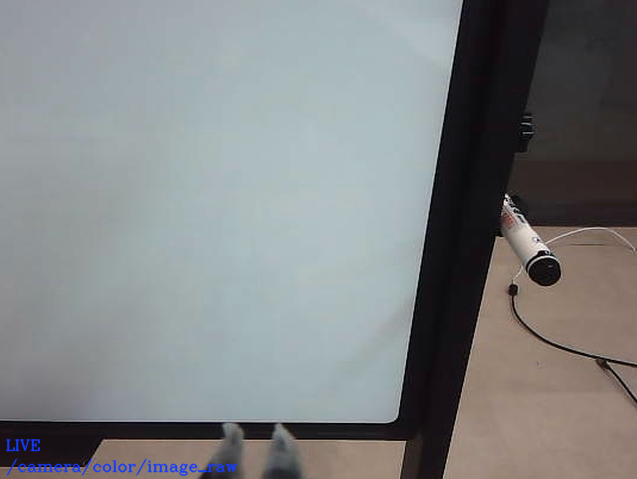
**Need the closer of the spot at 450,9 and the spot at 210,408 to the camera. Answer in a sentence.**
The closer one is the spot at 450,9.

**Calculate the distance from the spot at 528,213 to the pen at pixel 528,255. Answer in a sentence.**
They're about 215.9 cm apart.

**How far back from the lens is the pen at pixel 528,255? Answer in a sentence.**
The pen at pixel 528,255 sits about 28.0 cm away.

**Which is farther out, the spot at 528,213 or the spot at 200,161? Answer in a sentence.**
That would be the spot at 528,213.

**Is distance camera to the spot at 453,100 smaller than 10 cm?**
no

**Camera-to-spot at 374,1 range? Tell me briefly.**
Looks like 26.4 cm.

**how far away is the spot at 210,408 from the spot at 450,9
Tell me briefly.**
Around 29.7 cm, point to point.

